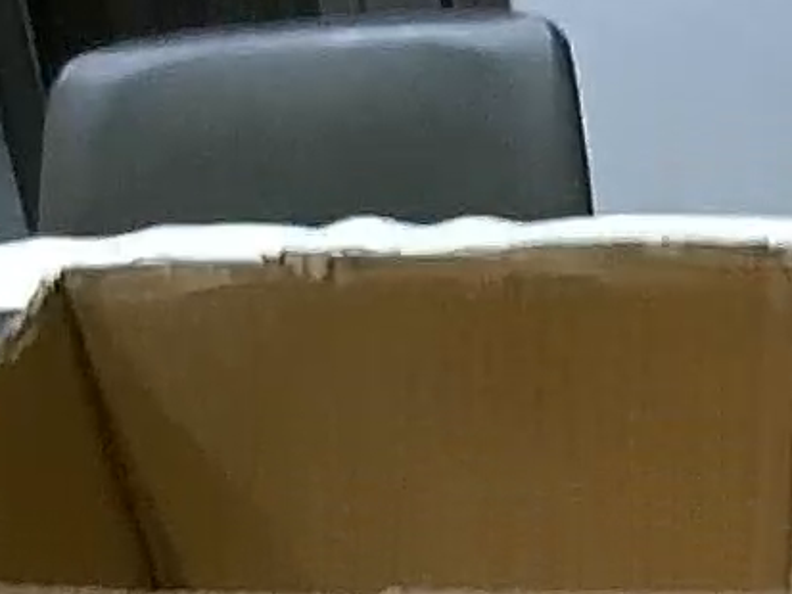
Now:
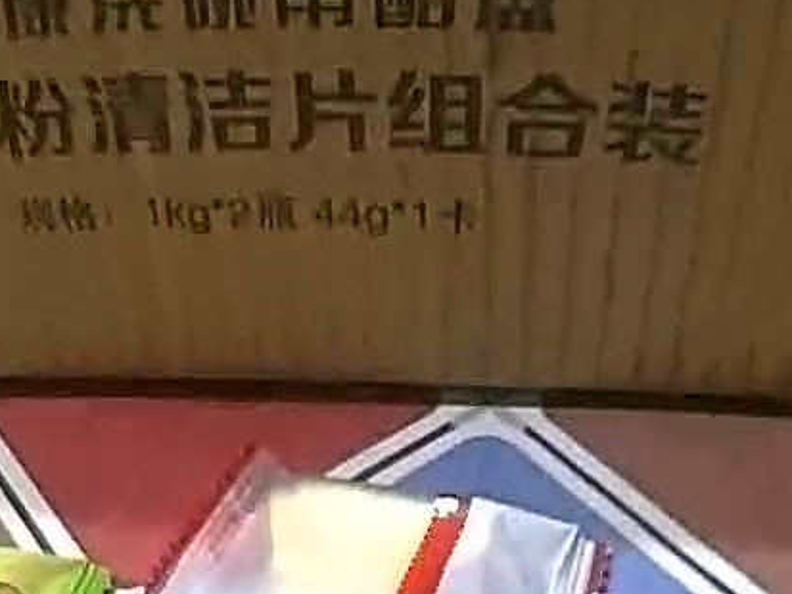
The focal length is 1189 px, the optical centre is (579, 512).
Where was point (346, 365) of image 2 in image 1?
out of view
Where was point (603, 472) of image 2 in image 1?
out of view
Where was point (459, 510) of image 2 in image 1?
out of view
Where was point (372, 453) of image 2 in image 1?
out of view
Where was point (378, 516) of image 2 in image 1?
out of view
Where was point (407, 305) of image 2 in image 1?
out of view
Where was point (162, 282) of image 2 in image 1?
out of view
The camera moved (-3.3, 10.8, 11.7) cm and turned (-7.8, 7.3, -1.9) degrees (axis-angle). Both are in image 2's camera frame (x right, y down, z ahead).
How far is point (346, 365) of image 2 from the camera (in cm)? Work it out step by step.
In image 1: out of view, so can't triangulate
Depth ≈ 19.0 cm
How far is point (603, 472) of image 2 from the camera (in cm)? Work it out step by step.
In image 1: out of view, so can't triangulate
Depth ≈ 18.9 cm
